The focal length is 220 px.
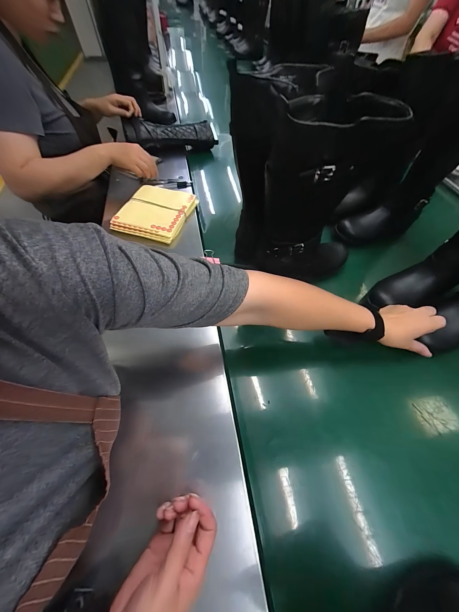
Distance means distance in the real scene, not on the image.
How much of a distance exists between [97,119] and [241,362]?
0.92 metres

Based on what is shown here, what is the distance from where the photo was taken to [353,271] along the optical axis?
0.56 meters

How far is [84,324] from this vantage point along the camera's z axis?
0.19 metres

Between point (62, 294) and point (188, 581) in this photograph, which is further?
point (188, 581)

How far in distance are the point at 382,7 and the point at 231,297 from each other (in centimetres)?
215.1

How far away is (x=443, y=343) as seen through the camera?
0.41 meters

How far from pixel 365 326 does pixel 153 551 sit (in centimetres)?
39.9

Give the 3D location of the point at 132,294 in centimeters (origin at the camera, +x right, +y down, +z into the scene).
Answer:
(-8.9, -1.0, 20.4)

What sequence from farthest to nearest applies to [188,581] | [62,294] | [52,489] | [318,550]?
[318,550] > [188,581] > [52,489] > [62,294]

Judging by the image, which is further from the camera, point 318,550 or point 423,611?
point 318,550

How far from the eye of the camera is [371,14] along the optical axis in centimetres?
128.3

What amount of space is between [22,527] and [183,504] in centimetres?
14.2

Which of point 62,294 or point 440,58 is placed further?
point 440,58

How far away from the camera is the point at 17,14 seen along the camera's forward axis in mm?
466

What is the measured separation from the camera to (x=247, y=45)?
5.513ft

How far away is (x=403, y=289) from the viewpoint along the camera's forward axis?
1.503ft

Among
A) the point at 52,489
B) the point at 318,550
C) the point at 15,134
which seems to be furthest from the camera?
the point at 15,134

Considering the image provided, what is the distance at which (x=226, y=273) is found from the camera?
26.6cm

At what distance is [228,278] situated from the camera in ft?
0.87

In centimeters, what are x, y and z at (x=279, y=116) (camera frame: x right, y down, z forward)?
(7.5, -28.1, 33.1)

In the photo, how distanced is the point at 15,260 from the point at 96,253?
1.97 inches

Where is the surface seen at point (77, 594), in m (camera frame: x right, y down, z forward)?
(-0.145, 0.273, 0.211)

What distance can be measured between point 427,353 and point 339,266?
0.801 feet
